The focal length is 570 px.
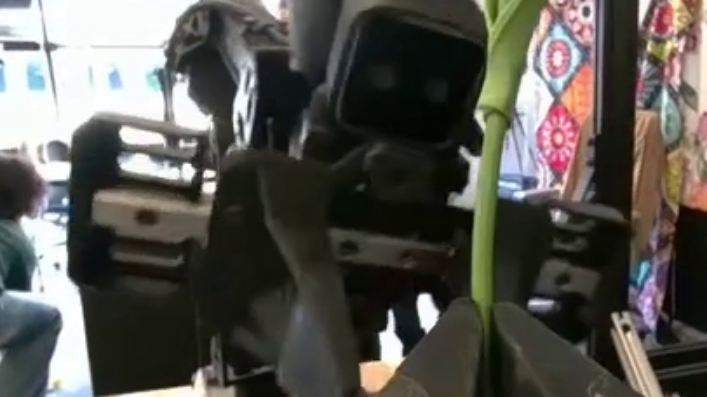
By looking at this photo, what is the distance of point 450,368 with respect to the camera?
0.073 m

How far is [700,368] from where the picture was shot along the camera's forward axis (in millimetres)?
597

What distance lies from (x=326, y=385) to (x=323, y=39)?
0.161m

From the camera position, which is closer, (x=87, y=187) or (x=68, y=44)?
(x=87, y=187)

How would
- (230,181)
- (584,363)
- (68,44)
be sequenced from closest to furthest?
1. (584,363)
2. (230,181)
3. (68,44)

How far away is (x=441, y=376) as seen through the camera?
71mm

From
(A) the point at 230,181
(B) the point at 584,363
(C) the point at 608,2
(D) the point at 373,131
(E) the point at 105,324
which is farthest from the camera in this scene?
(E) the point at 105,324

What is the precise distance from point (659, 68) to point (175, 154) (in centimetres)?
283.4

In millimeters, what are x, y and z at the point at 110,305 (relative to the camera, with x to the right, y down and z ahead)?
(-673, 304, 1674)

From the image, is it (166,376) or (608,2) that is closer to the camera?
(608,2)

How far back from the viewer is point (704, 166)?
7.638ft

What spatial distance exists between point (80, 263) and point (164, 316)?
158.2 centimetres

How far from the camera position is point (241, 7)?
1.382 feet

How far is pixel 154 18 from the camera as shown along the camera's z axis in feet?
13.302

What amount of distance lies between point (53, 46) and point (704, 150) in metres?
3.869

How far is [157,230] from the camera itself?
0.593 ft

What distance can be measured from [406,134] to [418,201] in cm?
2.5

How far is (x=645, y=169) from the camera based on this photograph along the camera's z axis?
8.157ft

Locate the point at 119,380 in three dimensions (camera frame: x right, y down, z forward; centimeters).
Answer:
(-67.0, 53.0, 170.8)

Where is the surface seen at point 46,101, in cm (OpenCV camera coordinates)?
(-192.0, -60.3, 390.4)

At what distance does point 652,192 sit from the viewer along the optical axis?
251.6cm

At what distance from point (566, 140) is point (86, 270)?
3344 mm

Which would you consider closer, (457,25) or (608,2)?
(457,25)
